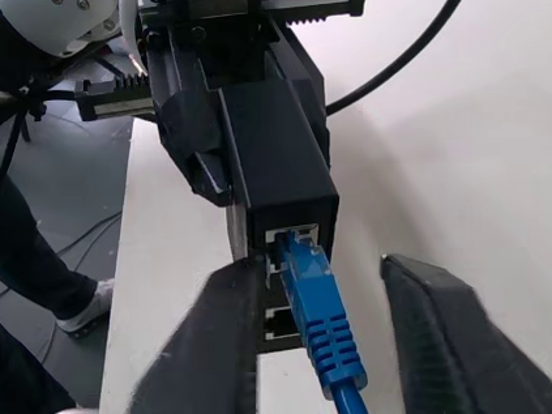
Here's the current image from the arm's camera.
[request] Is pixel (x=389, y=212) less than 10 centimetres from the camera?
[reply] no
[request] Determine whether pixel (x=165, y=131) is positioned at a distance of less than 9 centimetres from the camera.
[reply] no
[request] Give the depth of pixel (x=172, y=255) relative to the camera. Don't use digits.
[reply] twenty-eight centimetres
